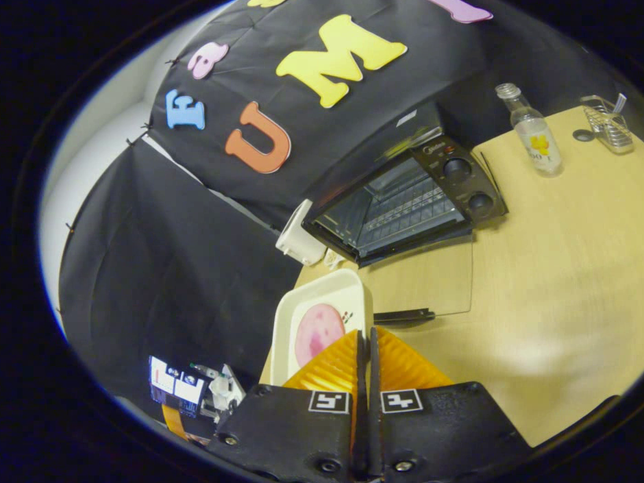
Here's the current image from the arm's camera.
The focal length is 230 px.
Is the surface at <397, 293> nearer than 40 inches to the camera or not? yes
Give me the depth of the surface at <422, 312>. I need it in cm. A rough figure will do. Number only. 26
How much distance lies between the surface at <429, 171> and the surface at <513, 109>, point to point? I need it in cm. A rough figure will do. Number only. 20
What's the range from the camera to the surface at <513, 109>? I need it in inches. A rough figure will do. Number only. 7
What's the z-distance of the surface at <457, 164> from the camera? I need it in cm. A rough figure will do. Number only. 22
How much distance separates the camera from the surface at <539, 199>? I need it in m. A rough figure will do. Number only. 0.21
